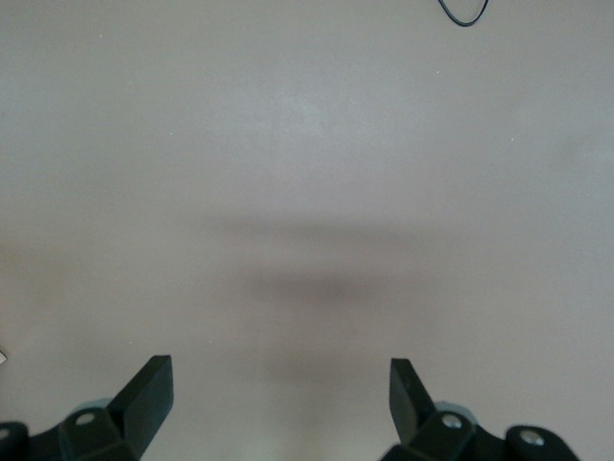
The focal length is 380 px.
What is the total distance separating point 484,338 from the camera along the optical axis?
613 mm

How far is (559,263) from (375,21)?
17.83 inches

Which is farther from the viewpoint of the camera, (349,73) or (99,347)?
(99,347)

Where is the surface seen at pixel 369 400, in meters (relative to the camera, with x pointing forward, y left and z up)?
(0.634, -0.094, -0.286)

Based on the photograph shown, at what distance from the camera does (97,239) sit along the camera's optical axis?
1.902 ft

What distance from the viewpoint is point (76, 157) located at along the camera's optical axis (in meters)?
0.557

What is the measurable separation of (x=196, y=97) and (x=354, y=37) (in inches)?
9.29

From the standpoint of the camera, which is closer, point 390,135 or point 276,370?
point 390,135

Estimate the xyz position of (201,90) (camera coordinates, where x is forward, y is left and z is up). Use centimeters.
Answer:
(53.8, 15.6, 19.3)

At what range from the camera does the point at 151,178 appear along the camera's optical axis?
561 millimetres

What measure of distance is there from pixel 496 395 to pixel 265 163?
1.741ft

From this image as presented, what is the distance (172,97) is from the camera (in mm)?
540

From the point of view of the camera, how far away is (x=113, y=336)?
61.1cm

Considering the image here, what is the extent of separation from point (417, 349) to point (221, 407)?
0.338 metres

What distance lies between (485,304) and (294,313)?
0.992 feet

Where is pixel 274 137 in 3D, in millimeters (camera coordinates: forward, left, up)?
(550, 55, 130)

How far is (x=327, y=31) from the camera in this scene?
526 mm

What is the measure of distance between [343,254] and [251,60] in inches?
12.20

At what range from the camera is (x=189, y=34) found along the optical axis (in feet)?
1.731

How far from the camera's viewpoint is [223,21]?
1.723ft
